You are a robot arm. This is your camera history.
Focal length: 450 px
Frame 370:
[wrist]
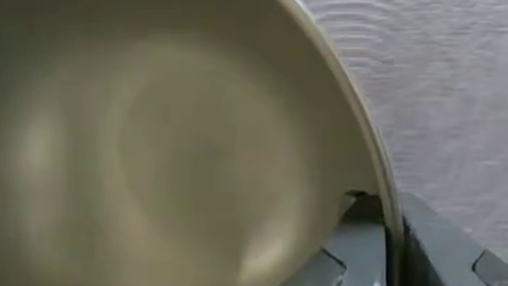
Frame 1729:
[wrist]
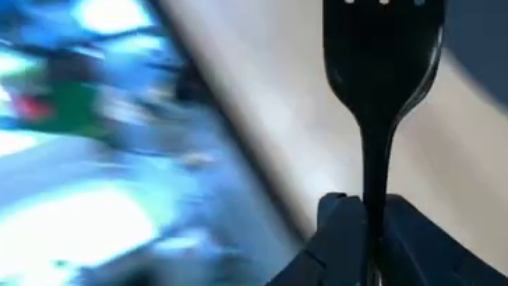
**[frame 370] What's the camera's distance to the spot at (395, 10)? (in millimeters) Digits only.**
211

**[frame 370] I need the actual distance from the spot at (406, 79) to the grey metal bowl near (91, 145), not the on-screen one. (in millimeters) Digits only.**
140

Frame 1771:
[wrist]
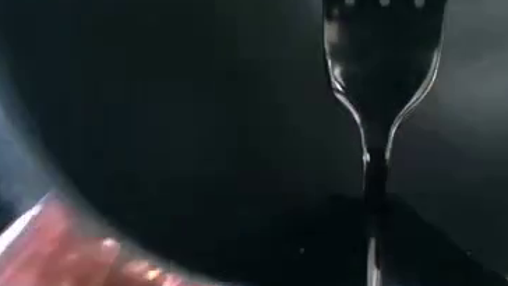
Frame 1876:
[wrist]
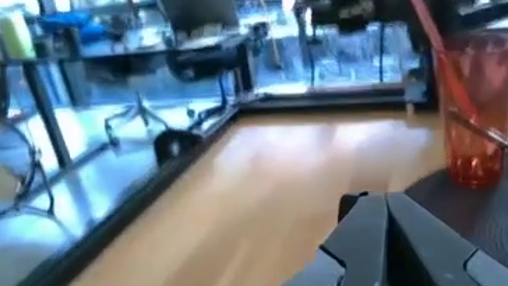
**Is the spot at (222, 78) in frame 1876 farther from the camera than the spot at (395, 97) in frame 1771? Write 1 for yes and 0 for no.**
1

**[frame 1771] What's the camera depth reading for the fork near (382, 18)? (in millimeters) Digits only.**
96

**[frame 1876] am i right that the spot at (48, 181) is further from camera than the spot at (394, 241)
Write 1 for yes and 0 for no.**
1

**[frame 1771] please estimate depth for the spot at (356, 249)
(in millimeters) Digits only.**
74

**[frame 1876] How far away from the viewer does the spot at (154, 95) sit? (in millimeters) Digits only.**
3262

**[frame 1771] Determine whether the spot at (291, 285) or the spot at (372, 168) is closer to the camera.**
spot at (291, 285)

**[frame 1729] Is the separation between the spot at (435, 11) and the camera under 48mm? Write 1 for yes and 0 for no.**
0

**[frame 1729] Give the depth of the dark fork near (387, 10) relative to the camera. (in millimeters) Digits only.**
92

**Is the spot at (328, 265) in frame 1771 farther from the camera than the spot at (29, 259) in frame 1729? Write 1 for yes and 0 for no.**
0

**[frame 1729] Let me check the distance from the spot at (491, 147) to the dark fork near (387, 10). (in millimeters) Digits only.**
194

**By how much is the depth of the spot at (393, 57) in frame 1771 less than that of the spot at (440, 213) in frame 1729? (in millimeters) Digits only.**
205

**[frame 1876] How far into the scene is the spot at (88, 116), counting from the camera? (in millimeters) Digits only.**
3579

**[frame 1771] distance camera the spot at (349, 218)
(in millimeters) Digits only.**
87

